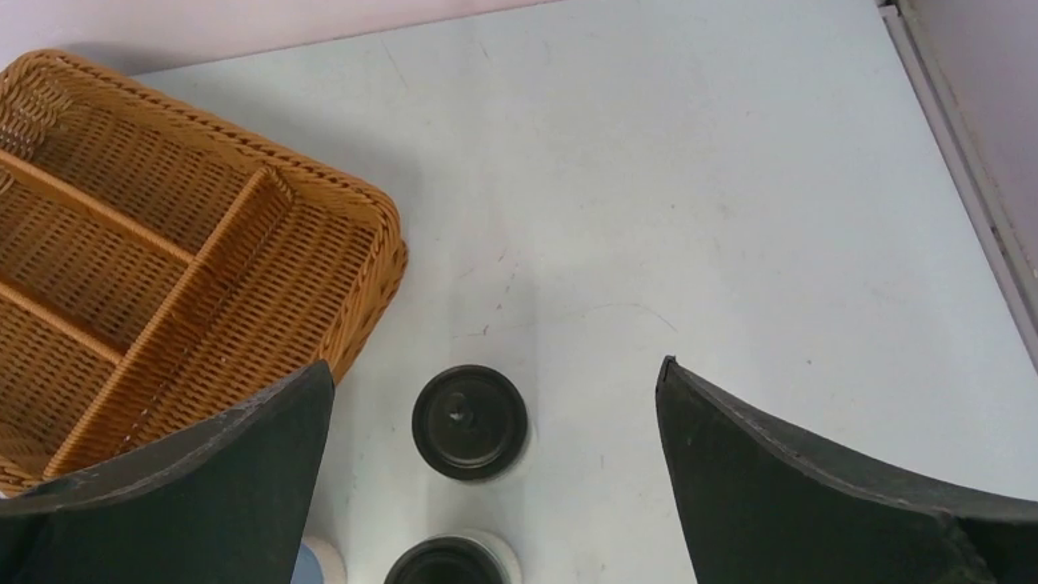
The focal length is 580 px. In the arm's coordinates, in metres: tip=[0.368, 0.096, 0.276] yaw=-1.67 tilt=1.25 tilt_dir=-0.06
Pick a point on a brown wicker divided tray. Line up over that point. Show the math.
Brown wicker divided tray: at (79, 327)
Spot straight below the gripper: (543, 470)
Error right in the picture ≈ -0.332 m
Error up in the picture ≈ 0.100 m
Picture right, in the arm's axes = (cos(yaw), sin(yaw)) = (cos(-1.67), sin(-1.67)) = (-0.099, -0.995)
Picture up, in the arm's axes = (-sin(yaw), cos(yaw)) = (0.995, -0.099)
Move = error right * picture right + error up * picture up = -0.332 * (-0.099, -0.995) + 0.100 * (0.995, -0.099) = (0.132, 0.320) m
New position = tip + move = (0.368, 0.096) + (0.132, 0.320) = (0.500, 0.416) m
Length of the move = sqrt(0.132^2 + 0.320^2) = 0.346 m
Already lined up (within 0.02 m)? 0.346 >= 0.02, so no
